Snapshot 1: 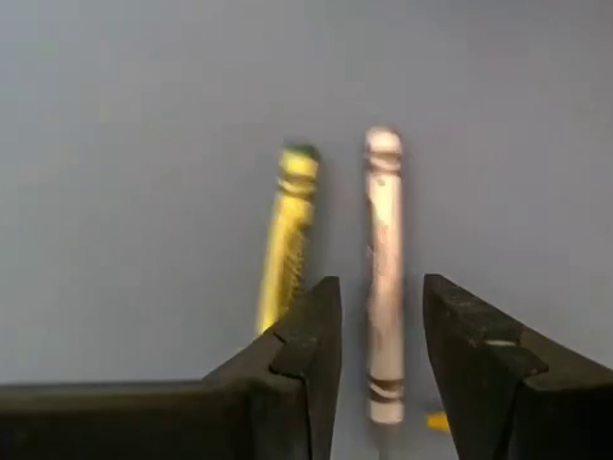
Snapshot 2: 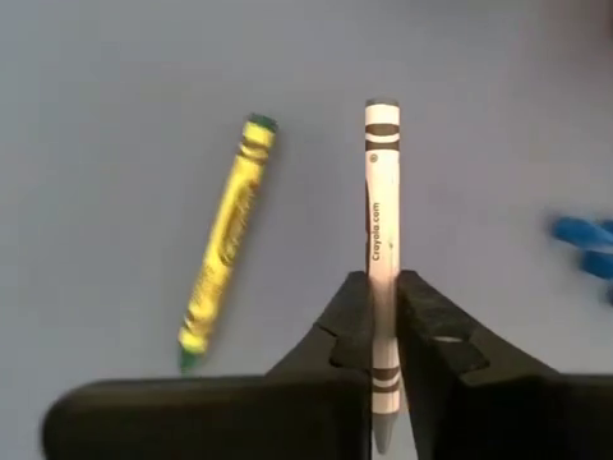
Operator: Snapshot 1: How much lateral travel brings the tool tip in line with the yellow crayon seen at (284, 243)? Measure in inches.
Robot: 1.0 in to the left
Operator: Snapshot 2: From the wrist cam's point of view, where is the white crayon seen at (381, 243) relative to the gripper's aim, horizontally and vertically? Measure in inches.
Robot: 0.1 in to the left; 0.7 in up
